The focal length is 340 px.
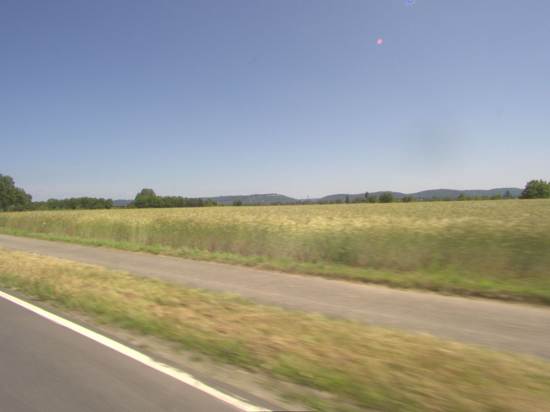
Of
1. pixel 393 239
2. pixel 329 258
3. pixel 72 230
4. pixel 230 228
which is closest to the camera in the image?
pixel 393 239

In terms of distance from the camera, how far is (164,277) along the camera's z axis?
798cm

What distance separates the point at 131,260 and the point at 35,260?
105 inches

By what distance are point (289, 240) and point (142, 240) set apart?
348 inches

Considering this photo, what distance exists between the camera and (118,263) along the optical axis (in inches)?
400

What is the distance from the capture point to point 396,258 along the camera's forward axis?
899 centimetres

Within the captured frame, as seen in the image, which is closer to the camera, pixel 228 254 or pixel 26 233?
pixel 228 254

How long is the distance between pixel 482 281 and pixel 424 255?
6.02ft

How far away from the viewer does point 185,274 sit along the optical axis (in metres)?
8.39

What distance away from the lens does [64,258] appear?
418 inches

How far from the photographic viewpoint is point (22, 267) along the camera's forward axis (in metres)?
8.96

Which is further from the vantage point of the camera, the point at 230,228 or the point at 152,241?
the point at 152,241

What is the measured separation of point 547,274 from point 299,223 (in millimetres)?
7517

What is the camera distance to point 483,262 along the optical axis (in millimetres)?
7962

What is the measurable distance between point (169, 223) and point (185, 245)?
153cm

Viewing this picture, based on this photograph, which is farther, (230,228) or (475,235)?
(230,228)

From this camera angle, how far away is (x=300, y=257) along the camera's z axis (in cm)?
1098

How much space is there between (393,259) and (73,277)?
773cm

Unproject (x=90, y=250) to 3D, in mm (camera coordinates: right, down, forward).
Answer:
(-7362, 1725, 13669)

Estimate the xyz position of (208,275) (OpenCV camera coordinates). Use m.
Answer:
(-1.63, 1.63, 8.29)

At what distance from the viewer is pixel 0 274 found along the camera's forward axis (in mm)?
8080

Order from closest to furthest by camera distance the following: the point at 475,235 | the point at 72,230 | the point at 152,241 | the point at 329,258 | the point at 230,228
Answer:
the point at 475,235, the point at 329,258, the point at 230,228, the point at 152,241, the point at 72,230

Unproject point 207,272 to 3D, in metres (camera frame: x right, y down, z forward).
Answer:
(-1.72, 1.63, 8.67)
